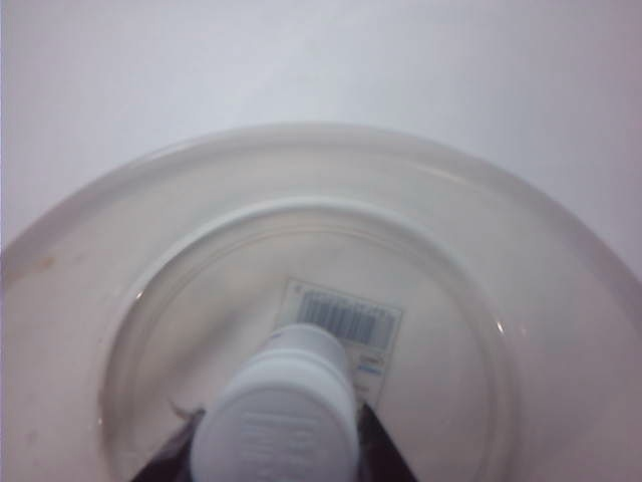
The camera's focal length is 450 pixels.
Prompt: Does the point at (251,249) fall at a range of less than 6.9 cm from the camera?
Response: No

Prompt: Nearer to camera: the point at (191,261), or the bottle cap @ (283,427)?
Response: The bottle cap @ (283,427)

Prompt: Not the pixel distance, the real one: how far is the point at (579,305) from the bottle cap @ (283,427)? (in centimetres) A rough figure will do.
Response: 12 cm

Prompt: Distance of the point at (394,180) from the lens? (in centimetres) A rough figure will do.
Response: 15 cm

